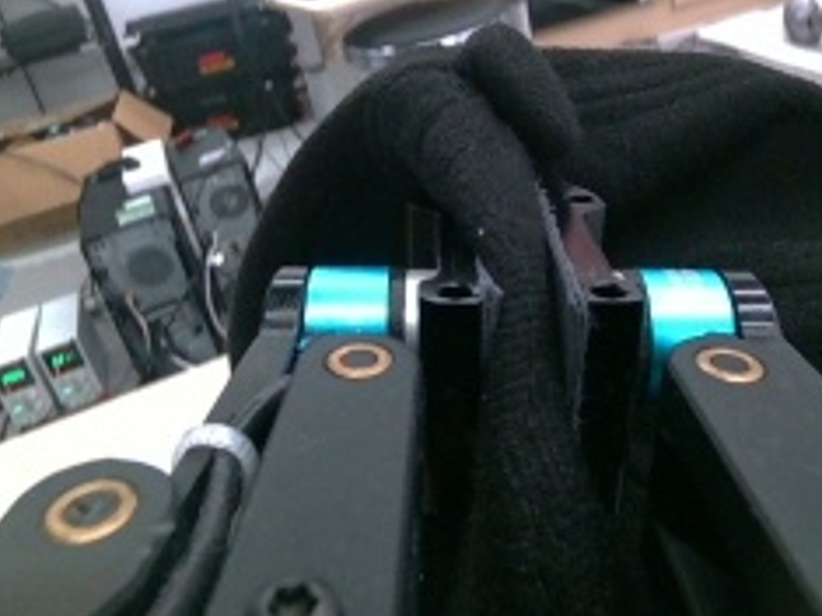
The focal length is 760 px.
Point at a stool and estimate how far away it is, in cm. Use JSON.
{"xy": [424, 26], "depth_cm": 135.5}
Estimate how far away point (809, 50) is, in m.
2.390
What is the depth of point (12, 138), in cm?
239.0
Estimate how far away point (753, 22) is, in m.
2.762
